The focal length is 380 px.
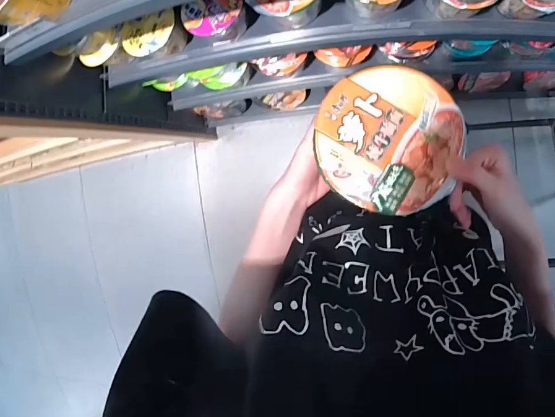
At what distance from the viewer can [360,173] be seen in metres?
0.318

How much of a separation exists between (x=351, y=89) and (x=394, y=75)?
40 millimetres

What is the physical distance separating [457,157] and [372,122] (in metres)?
0.081

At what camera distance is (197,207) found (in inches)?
55.06

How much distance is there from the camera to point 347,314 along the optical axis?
26.1 cm

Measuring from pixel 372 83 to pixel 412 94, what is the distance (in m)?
0.037

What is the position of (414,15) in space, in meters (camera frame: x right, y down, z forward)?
(0.221, -0.333, 0.559)

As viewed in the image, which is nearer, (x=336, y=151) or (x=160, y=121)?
(x=336, y=151)

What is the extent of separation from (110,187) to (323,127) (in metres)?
1.328

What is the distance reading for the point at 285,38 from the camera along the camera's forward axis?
627mm

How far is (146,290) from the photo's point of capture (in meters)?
1.463

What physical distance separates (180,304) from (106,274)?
1271mm

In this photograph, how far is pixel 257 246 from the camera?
418mm

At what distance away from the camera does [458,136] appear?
0.301 m

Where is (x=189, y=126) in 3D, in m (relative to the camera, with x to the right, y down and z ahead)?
(-0.283, -0.252, 1.154)

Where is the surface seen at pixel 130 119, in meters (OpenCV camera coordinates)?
(-0.354, -0.203, 0.835)

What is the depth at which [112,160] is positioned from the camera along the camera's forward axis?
1406 mm

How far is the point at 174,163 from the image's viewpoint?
139.2 cm

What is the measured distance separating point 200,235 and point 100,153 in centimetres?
48.5
